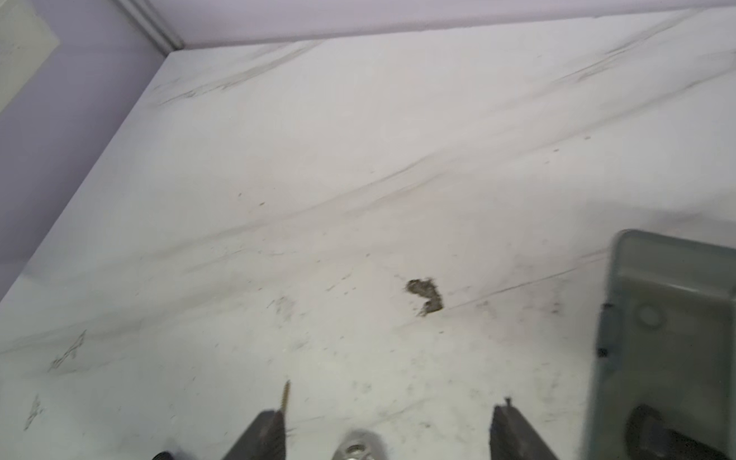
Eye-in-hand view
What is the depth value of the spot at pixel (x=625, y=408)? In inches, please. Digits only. 8.2
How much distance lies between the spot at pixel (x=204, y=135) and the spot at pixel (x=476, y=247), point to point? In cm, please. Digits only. 36.8
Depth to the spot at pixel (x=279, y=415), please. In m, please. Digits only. 0.096
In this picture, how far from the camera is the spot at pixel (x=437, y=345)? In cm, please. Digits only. 26.4
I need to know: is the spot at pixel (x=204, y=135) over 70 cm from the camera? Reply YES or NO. NO
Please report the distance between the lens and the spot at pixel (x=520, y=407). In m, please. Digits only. 0.229
